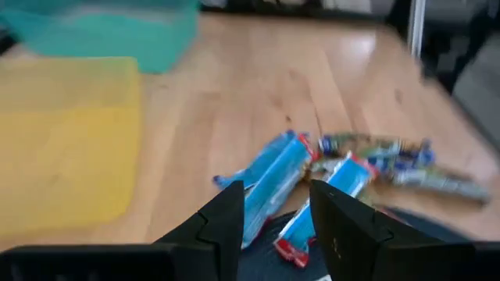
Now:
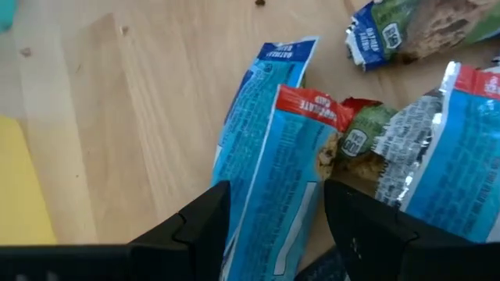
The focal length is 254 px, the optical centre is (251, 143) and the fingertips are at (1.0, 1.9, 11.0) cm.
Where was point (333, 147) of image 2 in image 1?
[308, 164]
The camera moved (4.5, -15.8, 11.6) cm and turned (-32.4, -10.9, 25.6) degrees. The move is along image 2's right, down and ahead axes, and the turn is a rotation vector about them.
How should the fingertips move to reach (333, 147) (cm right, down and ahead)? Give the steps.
Same point in image 1: (308, 164)
Lens distortion: small
Corrected for the turn = (308, 164) rotated by (32.4, 10.9, -25.6) degrees = (343, -38)
Shift in y = -38 − 147 = -185 px
Pixels from centre = -38 − 143 = -181 px
Depth = (focal length × move down − pixels from centre × move ahead) ÷ shift = (254 × (-15.8) − (-181) × 11.6) ÷ (-185) = (-4013.2 − (-2099.6)) ÷ (-185) = -1913.6 ÷ (-185) = 10.3 cm
Right of the camera = (x − centre x) × depth ÷ focal length = (333 − 251) × 10.3 ÷ 254 = 3.3 cm
Down from the camera = (y − centre y) × depth ÷ focal length = (147 − 143) × 10.3 ÷ 254 = 0.2 cm
Offset = (right, down, depth) − fingertips = (3.3, 0.2, 10.3) − (1.0, 1.9, 11.0) = (2.3, -1.7, -0.7) cm
Would closing now pinch that exact spot? no
